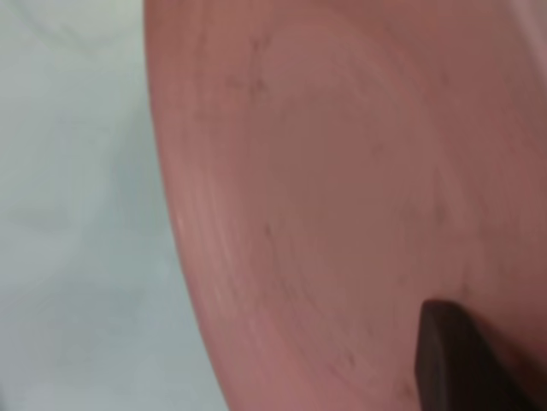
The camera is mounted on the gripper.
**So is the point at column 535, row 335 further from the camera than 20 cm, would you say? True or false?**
false

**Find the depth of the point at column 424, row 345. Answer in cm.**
12.1 cm

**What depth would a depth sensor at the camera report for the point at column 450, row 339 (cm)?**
10.4 cm

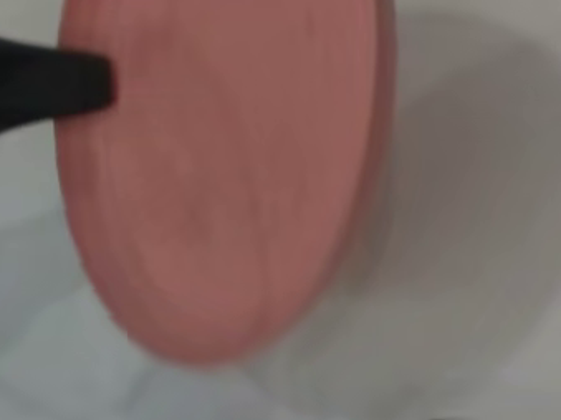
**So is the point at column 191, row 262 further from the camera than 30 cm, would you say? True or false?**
true

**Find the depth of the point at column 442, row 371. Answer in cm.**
40.4 cm

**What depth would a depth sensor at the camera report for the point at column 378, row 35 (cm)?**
31.6 cm

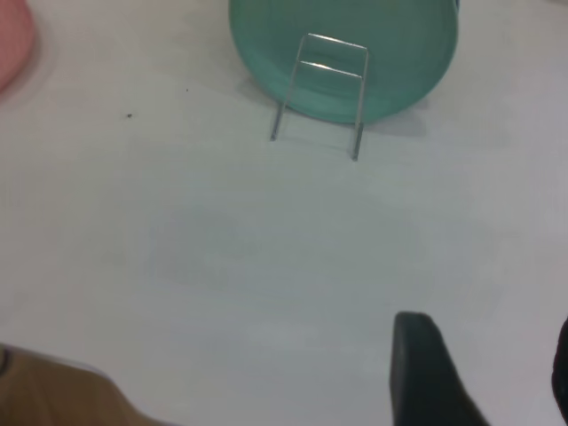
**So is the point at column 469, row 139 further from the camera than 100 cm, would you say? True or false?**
false

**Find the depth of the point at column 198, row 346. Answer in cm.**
42.5 cm

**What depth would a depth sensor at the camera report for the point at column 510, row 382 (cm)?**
42.9 cm

